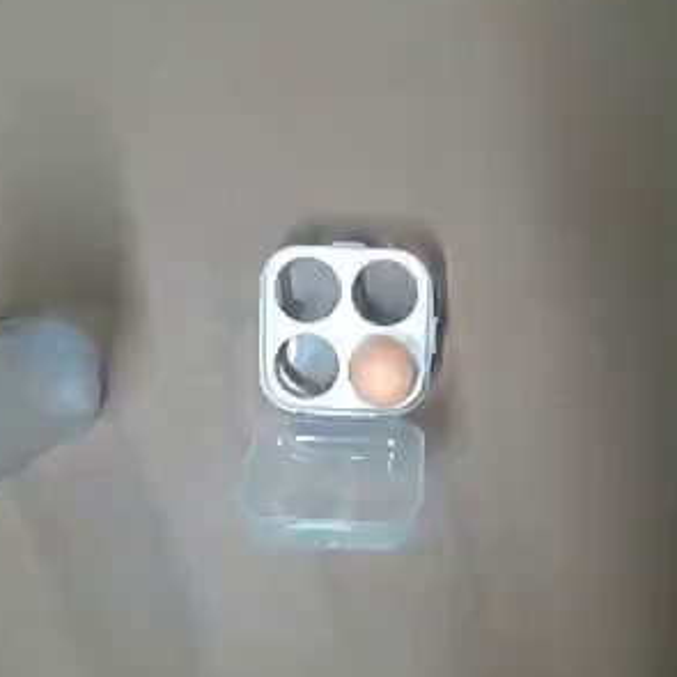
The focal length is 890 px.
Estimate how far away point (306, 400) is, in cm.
55.4
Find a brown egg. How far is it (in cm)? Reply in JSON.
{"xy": [382, 363], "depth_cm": 53.4}
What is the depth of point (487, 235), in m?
0.56
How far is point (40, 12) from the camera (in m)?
0.54
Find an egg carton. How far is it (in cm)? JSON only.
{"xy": [331, 294], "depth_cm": 55.3}
